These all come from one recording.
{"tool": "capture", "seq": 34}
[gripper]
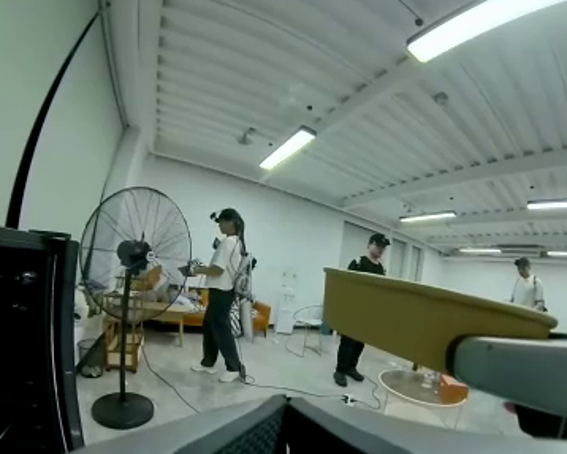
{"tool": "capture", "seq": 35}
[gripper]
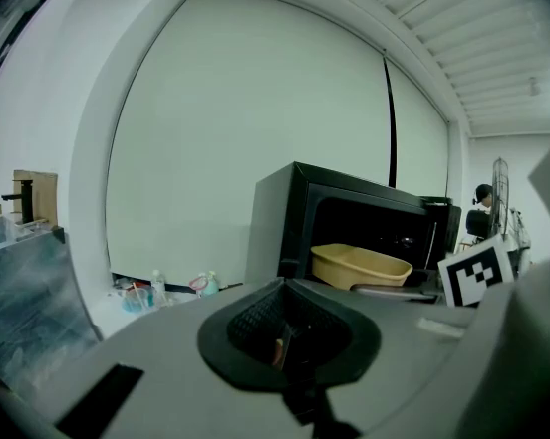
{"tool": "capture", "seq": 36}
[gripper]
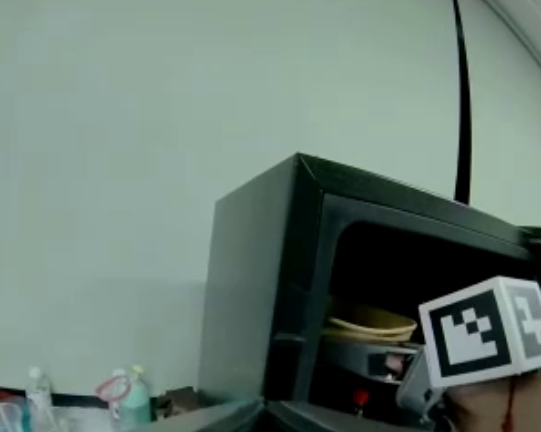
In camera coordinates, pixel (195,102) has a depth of 2.3ft.
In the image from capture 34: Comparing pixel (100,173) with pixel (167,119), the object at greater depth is pixel (167,119).
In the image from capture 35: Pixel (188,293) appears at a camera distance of 2.4ft.
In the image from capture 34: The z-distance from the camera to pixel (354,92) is 7.7ft.
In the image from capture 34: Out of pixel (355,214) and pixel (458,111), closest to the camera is pixel (458,111).
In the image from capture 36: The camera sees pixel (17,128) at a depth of 1.8ft.
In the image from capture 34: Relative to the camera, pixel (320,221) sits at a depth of 16.2ft.
